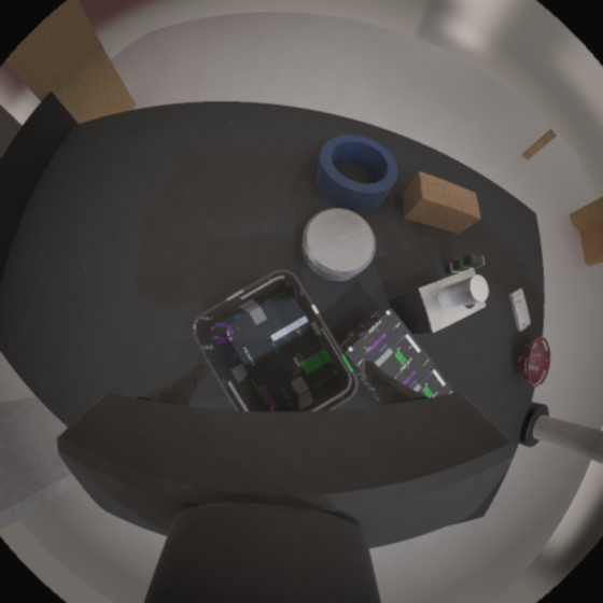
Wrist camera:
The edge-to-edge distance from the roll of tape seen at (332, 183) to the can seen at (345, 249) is 0.7 inches.
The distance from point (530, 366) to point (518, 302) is 4.8 inches.
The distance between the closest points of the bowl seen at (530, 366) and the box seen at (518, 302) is 1.0 inches.
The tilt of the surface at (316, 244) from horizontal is 0°.
